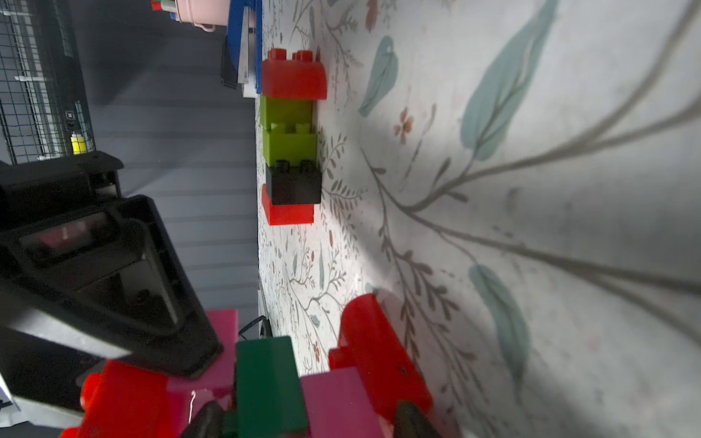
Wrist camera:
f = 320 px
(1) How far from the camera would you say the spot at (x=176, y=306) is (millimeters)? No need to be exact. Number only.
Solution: 112
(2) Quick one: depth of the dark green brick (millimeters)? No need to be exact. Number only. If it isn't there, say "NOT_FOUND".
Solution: 96
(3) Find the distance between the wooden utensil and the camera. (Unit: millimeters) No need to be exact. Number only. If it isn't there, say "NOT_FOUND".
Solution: NOT_FOUND
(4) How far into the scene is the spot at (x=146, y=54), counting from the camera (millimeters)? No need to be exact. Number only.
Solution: 561
